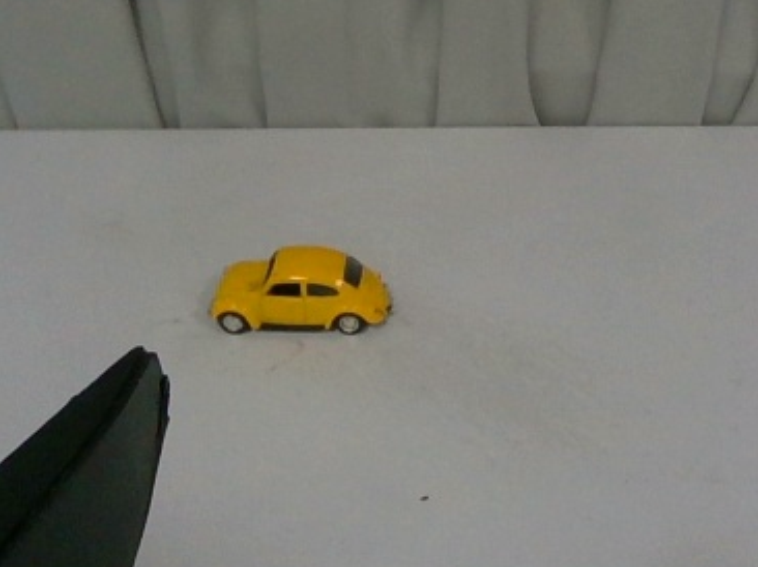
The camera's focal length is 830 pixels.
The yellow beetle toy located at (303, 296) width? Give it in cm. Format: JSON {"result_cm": 4.6}
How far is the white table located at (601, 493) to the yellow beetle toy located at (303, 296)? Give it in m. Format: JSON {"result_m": 0.184}
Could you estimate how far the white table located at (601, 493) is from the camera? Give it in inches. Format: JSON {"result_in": 15.4}
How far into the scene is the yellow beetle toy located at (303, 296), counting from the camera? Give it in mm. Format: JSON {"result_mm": 458}
